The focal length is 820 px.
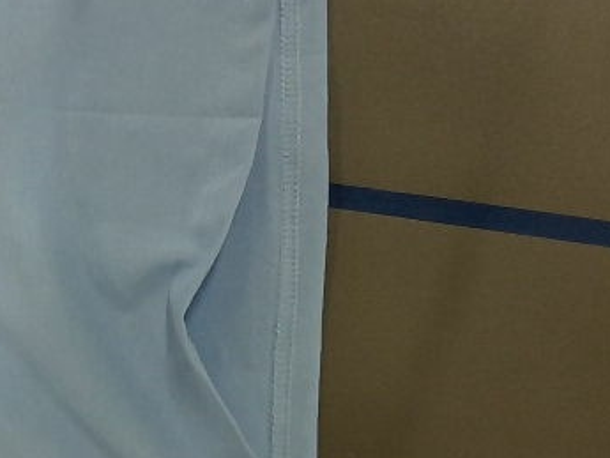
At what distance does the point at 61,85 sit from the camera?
0.333 meters

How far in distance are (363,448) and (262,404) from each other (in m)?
0.043

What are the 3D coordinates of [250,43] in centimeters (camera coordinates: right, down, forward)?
(-2.2, -7.6, 33.1)

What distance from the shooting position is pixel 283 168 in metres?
0.329

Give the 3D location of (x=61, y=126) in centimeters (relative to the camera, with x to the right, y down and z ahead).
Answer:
(-10.1, -4.3, 33.2)

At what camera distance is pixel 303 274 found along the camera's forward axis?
33.0cm

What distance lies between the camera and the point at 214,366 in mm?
330

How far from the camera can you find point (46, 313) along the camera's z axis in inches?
12.92

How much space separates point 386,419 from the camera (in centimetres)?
32.9

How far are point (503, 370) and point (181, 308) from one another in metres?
0.128

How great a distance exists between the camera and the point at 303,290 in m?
0.330

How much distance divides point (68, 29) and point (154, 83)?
0.044 metres

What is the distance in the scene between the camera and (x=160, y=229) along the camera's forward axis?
32.7cm

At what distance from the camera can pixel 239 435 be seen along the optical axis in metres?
0.330

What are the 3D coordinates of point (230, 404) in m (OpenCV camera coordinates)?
(-0.030, 0.071, 0.330)

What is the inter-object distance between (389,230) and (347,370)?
0.191 feet

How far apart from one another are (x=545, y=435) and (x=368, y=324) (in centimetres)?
7.9

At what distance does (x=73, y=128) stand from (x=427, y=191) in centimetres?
14.6
